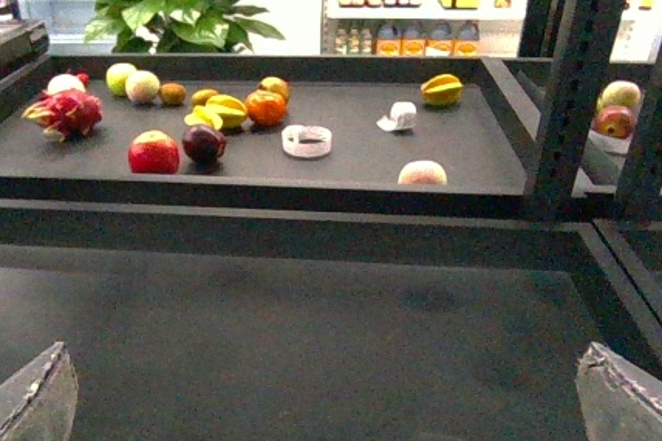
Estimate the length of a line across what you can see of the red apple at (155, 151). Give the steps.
Real span ≈ 8.6 cm
Endpoints: (129, 151), (178, 151)
Span in the image = 178 - 129 = 49 px
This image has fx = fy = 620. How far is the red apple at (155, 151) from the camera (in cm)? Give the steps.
Depth = focal length * real span / span in the image = 620 * 8.6 / 49 = 108.8 cm
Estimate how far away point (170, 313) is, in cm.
80.2
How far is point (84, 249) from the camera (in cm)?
93.0
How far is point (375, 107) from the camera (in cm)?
141.4
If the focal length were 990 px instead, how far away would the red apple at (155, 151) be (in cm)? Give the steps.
Depth = focal length * real span / span in the image = 990 * 8.6 / 49 = 173.8 cm
